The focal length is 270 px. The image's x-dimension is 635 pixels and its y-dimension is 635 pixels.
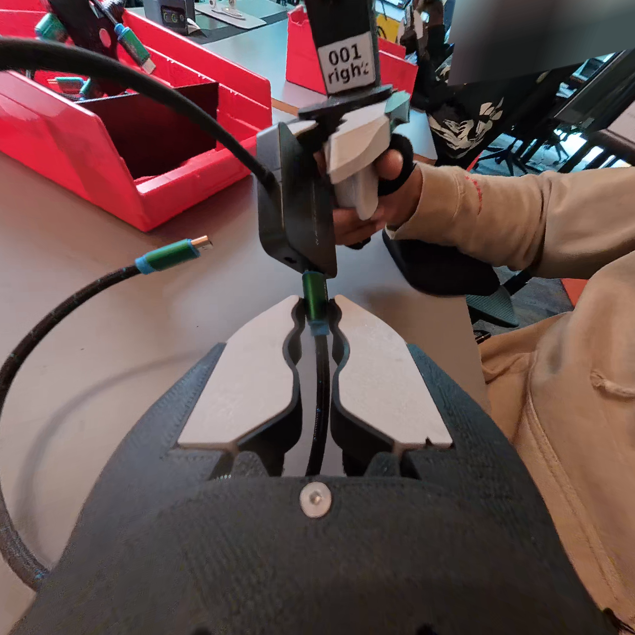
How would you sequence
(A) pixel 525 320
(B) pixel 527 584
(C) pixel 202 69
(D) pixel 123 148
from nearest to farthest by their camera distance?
(B) pixel 527 584 → (D) pixel 123 148 → (C) pixel 202 69 → (A) pixel 525 320

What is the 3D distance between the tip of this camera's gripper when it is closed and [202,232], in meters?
0.203

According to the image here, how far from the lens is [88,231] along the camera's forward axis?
24.8 centimetres

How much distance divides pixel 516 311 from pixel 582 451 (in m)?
1.690

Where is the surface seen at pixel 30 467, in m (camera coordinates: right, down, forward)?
(-0.159, 0.083, 0.148)

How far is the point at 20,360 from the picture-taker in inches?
6.04

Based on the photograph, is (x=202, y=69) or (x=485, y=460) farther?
(x=202, y=69)

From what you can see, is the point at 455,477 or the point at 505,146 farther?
the point at 505,146

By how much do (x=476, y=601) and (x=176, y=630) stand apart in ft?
0.140

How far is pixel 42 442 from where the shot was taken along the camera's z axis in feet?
0.509

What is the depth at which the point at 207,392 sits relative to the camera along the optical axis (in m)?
0.076

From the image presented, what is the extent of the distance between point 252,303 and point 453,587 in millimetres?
231

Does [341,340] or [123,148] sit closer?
[341,340]

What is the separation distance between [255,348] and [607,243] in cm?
39.3

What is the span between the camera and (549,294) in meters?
1.770

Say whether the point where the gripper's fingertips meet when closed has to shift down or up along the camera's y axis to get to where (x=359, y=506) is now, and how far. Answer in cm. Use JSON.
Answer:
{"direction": "down", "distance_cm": 4.4}

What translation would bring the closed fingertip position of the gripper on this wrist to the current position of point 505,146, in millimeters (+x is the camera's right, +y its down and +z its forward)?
(2167, -1959, 2926)

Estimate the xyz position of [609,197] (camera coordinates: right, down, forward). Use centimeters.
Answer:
(30.8, -12.6, 28.0)

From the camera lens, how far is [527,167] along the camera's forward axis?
316.6 cm

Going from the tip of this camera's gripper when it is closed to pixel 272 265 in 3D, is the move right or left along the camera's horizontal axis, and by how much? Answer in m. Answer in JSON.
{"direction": "left", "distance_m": 0.047}

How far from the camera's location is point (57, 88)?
13.33 inches

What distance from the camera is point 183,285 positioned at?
24.0 cm

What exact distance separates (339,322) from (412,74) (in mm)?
720

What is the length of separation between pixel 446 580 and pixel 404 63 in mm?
783

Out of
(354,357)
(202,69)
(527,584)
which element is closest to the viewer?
(527,584)

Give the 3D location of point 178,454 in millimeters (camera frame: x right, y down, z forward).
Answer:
(-32, 31, 61)

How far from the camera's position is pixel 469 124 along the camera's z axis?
0.784 metres
